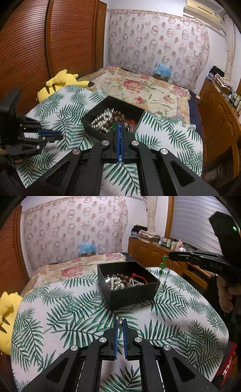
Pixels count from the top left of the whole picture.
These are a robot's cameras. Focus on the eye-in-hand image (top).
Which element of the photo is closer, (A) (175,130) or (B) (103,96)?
(A) (175,130)

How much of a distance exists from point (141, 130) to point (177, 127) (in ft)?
0.45

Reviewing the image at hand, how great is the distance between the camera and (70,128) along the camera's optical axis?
0.25 metres

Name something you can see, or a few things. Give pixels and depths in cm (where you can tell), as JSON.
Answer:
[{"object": "yellow plush toy", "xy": [60, 83], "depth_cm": 63.3}, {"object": "floral bed", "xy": [143, 89], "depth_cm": 105.4}, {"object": "green-bead chain", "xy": [113, 126]}, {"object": "wooden slatted wardrobe", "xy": [45, 45]}]

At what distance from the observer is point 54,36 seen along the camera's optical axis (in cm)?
59.0

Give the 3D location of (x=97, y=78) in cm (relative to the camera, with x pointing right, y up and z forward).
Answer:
(-27.3, 27.8, 109.1)

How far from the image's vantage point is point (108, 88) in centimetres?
101.3

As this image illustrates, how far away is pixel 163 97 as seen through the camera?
941 millimetres

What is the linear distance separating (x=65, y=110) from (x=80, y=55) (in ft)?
3.35

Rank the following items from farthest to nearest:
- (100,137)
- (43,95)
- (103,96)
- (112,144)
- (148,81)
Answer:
(148,81) > (43,95) > (103,96) > (100,137) > (112,144)

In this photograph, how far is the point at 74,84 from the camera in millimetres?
724

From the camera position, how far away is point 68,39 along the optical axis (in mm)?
757

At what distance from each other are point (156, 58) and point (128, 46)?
2.209ft

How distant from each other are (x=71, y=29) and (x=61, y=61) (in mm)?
399

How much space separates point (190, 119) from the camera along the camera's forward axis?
686 millimetres

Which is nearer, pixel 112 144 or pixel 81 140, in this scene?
pixel 112 144

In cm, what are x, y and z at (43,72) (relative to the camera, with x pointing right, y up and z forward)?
(-80.2, 30.7, 68.6)

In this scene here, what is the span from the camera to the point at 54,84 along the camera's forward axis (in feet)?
2.03
